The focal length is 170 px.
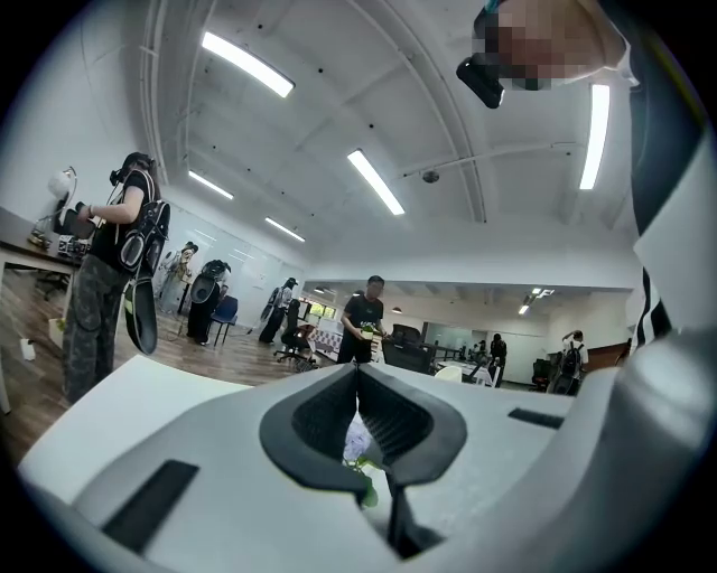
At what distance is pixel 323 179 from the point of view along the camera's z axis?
10.957 ft

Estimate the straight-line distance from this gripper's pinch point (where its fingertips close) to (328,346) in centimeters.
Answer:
300.6

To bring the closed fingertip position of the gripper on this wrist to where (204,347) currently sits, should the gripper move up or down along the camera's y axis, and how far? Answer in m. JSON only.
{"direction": "down", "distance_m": 0.961}

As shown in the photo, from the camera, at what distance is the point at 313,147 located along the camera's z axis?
2.562m

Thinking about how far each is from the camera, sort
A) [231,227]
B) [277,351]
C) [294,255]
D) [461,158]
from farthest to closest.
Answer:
[294,255] > [231,227] > [277,351] > [461,158]

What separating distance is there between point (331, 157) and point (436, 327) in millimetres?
5118

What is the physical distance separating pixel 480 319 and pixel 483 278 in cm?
237.0

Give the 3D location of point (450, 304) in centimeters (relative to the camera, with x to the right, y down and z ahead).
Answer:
(279.5, 63.4, 467.4)

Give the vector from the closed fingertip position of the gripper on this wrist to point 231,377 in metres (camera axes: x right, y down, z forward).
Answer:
(-1.587, 1.126, 1.556)

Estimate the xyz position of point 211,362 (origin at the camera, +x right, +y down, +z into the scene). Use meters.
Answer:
(-2.000, 1.073, 1.760)

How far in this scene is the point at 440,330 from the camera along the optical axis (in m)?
4.653

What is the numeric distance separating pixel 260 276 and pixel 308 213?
8.118 ft

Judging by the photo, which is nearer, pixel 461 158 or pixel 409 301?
pixel 461 158

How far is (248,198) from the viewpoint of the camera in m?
4.313

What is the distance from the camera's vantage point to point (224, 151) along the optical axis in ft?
8.933

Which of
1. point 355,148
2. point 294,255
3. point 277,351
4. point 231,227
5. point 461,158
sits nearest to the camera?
point 461,158

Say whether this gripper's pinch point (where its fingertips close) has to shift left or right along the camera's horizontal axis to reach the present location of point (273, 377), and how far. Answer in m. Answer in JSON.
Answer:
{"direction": "left", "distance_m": 1.228}

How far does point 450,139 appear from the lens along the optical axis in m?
1.615

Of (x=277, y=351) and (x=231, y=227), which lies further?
(x=231, y=227)

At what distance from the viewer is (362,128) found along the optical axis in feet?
6.691

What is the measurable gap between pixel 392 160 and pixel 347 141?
0.821 metres

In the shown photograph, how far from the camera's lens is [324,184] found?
11.342 feet

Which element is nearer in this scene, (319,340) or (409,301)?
(319,340)

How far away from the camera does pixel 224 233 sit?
13.109 ft

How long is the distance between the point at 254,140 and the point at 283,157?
71.7 cm

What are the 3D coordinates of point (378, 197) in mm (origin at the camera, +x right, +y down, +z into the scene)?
(450, -1901, 3461)

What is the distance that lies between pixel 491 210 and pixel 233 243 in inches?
248.78
